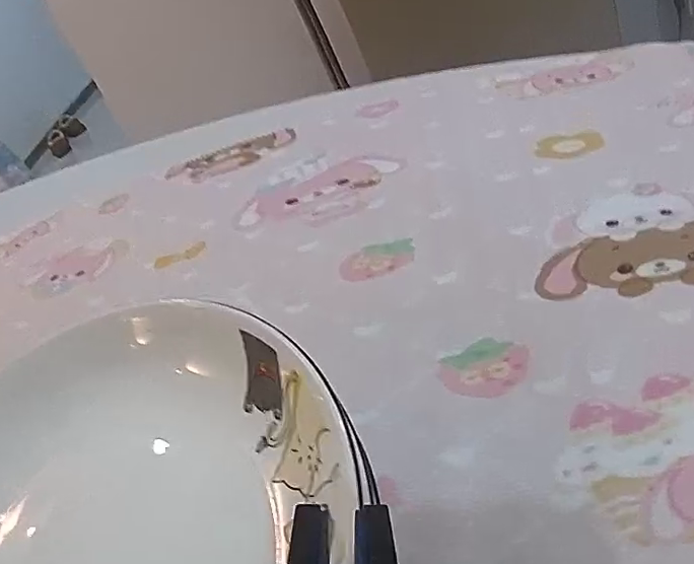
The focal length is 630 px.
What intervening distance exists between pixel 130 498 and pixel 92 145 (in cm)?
304.3

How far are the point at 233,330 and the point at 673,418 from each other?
0.145 metres

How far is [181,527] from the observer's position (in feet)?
0.616

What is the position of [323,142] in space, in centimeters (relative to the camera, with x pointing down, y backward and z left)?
(-8.7, -38.2, 1.5)

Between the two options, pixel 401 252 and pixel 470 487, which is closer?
pixel 470 487

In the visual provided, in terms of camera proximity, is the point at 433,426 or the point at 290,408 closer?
the point at 290,408

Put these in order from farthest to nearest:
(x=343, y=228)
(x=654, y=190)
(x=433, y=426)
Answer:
(x=343, y=228)
(x=654, y=190)
(x=433, y=426)

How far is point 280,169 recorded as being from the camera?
0.372 meters

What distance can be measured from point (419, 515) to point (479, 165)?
0.186 meters

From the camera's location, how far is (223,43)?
1689 mm

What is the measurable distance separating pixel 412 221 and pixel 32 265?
287 mm

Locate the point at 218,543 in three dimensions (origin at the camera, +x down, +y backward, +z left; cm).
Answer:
(8.0, -17.8, 4.0)

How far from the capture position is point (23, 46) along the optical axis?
9.925ft

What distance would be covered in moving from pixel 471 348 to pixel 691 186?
0.131m

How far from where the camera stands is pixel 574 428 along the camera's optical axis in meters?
0.185

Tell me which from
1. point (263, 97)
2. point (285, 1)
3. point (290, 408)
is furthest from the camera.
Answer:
point (263, 97)

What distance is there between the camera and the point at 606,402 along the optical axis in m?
0.187

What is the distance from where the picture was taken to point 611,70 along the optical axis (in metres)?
0.340

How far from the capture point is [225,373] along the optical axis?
205 mm

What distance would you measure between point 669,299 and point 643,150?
0.331 feet

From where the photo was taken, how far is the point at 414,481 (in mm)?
191

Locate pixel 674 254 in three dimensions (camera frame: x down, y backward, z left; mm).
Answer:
(-14, -222, -128)

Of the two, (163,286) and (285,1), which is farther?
(285,1)
